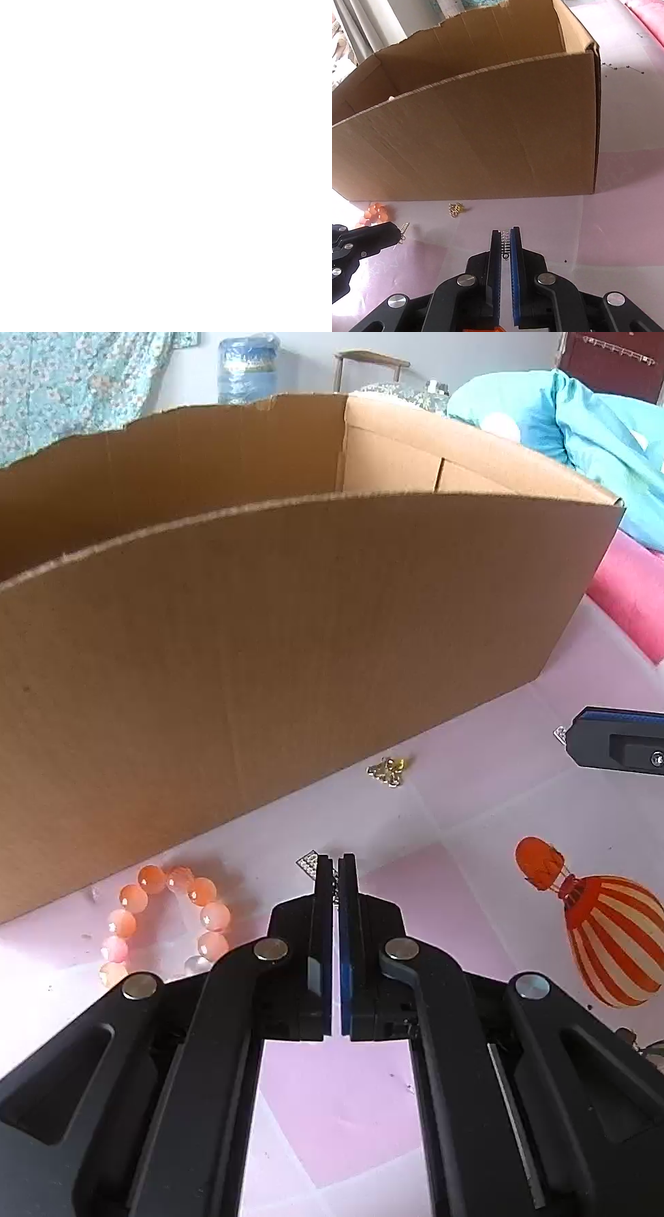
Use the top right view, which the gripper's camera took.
How much distance separates the camera from point (559,231)? In cm, please.
14.9
Camera-to-point (592,261) range? In cm, please.
12.7
Point (377,262) and point (503,13): which is further from the camera?
point (503,13)
Which has the larger distance to the camera, point (477,312) or point (429,235)?
point (429,235)
Is the small gold trinket at (456,209) farther from the camera than point (483,58), or is it the other way around?
point (483,58)
How far does the small gold trinket at (456,209) sit from point (377,262)? In cm, please.
9.9
